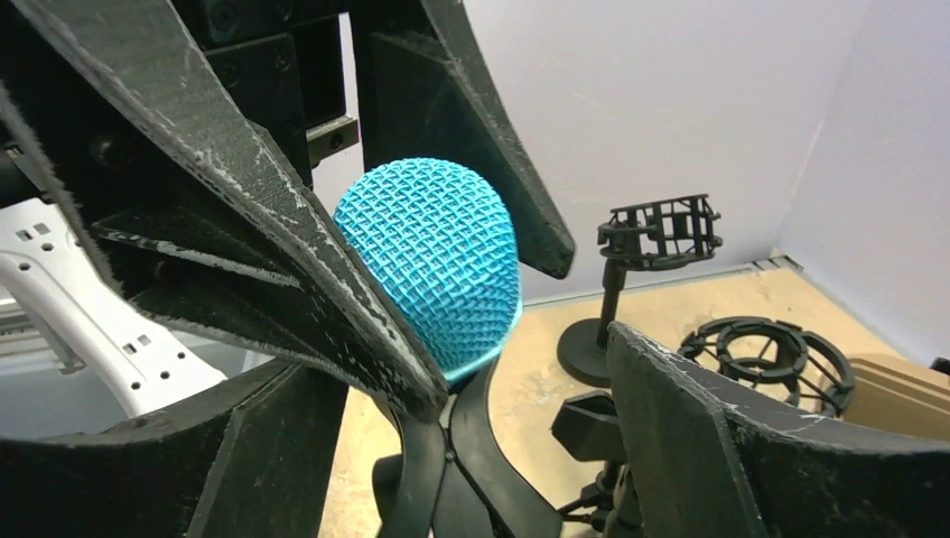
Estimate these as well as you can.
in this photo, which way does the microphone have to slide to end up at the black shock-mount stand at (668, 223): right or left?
right
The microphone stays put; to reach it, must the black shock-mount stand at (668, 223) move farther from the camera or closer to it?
closer
